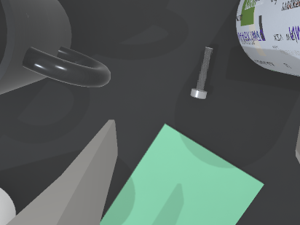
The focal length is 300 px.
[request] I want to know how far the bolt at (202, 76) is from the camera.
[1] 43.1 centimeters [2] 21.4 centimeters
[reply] 2
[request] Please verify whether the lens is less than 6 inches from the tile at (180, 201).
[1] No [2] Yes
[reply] 1
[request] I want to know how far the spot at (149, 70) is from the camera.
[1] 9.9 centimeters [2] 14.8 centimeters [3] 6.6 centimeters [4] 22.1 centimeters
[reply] 4
